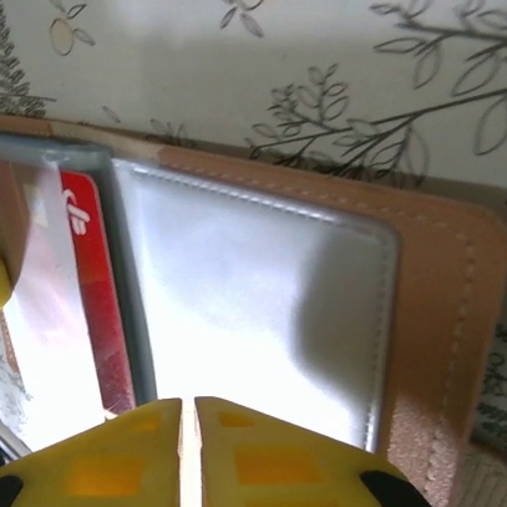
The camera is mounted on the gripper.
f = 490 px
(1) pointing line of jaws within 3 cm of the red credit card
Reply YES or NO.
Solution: NO
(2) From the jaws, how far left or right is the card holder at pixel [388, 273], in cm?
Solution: 2.7 cm to the right
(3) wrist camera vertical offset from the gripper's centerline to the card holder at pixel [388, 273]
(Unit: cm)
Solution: 3.8 cm up
